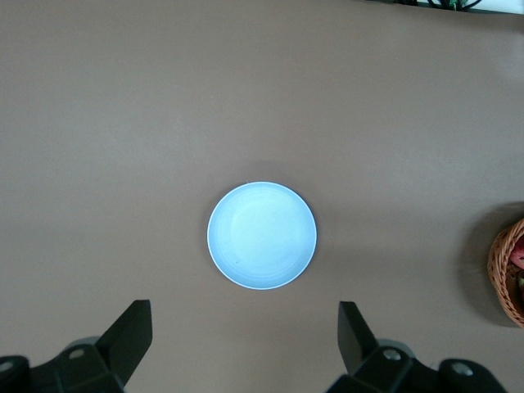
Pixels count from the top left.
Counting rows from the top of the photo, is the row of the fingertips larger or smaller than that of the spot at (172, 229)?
larger
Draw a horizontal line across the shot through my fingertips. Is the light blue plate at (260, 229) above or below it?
above
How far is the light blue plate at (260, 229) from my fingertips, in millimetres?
430 millimetres
